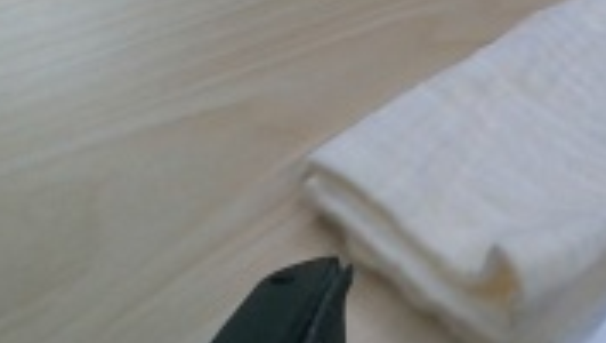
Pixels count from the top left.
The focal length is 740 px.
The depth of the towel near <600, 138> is 19.4 centimetres.
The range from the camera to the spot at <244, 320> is 8.7 centimetres.
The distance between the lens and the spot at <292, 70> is 22.8 centimetres.
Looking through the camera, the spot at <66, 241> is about 18.1 centimetres away.
